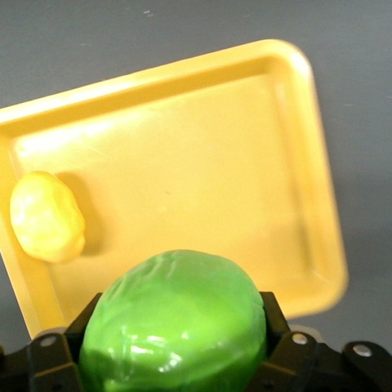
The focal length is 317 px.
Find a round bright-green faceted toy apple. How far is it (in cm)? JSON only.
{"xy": [172, 322], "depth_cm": 10.7}
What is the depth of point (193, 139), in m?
0.32
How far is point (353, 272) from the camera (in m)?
0.34
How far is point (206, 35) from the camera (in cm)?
30.4
